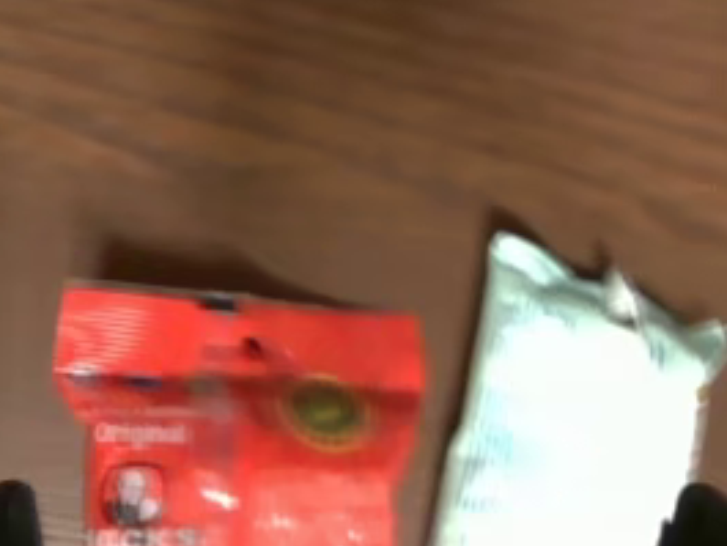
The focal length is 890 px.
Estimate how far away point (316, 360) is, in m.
0.279
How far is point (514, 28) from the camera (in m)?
0.317
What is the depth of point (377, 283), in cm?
29.8
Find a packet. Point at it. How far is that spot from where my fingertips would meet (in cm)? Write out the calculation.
Where the fingertips would meet: at (334, 533), depth ≈ 9.5 cm
Packet: at (242, 396), depth ≈ 26.0 cm
Ahead = object depth - fingertip depth = 26.0 - 9.5 = 16.5 cm
Right of the fingertips ≈ -2.9 cm
Down from the fingertips ≈ 1.8 cm
Total distance = sqrt(ahead^2 + right^2 + down^2) = sqrt(16.5^2 + (-2.9)^2 + 1.8^2) = 16.8 cm
